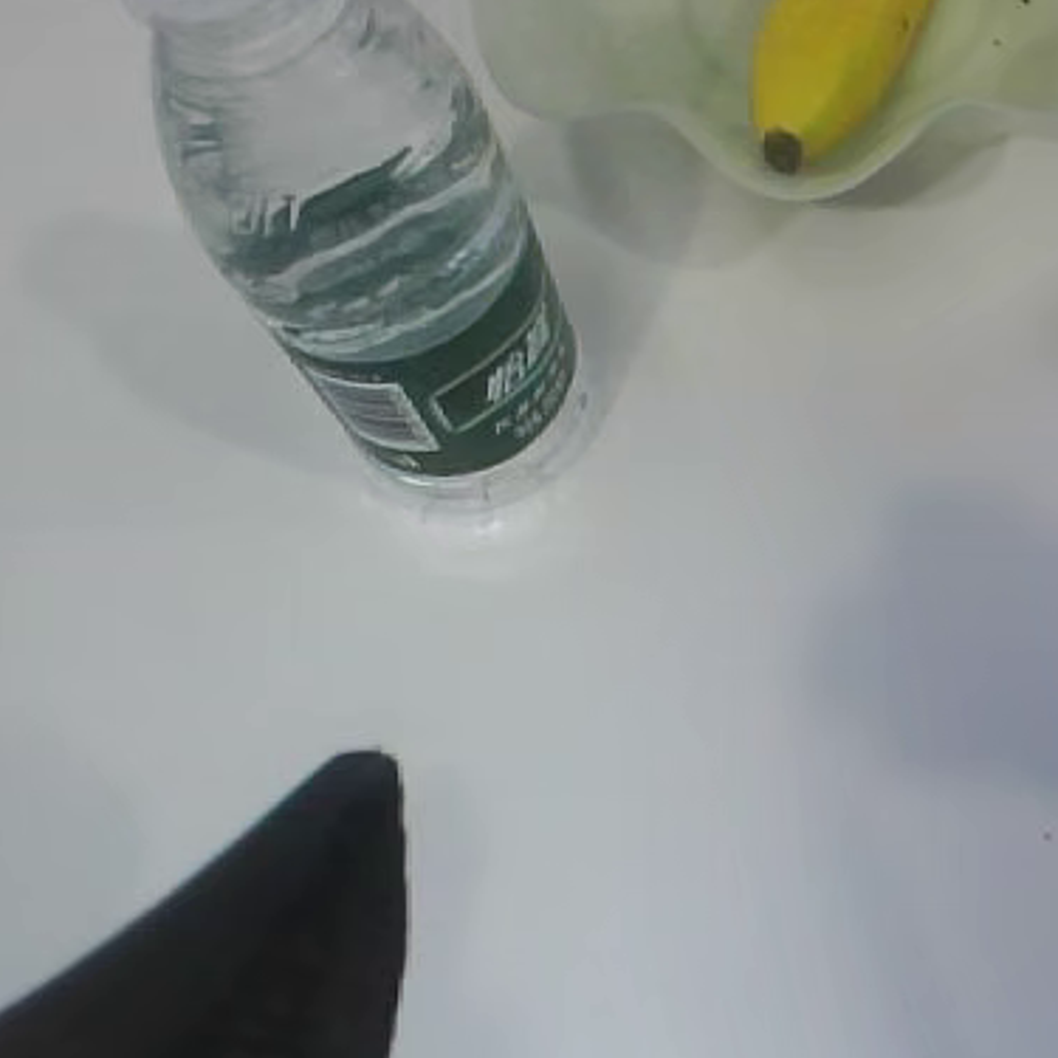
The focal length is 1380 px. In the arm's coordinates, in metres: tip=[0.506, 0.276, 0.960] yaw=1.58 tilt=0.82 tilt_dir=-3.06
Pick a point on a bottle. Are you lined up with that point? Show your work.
Bottle: at (365, 215)
Where the gripper would land if lowered straight down: (807, 1021)
Error right in the picture ≈ -0.073 m
Error up in the picture ≈ 0.123 m
Picture right, in the arm's axes = (cos(yaw), sin(yaw)) = (cos(1.58), sin(1.58)) = (-0.009, 1.000)
Picture up, in the arm's axes = (-sin(yaw), cos(yaw)) = (-1.000, -0.009)
Move = error right · picture right + error up · picture up = -0.073 · (-0.009, 1.000) + 0.123 · (-1.000, -0.009) = (-0.122, -0.074) m
New position = tip + move = (0.506, 0.276) + (-0.122, -0.074) = (0.384, 0.202) m
Length of the move = √((-0.122)² + (-0.074)²) = 0.143 m
Lined up (within 0.02 m)? 0.143 ≥ 0.02, so no
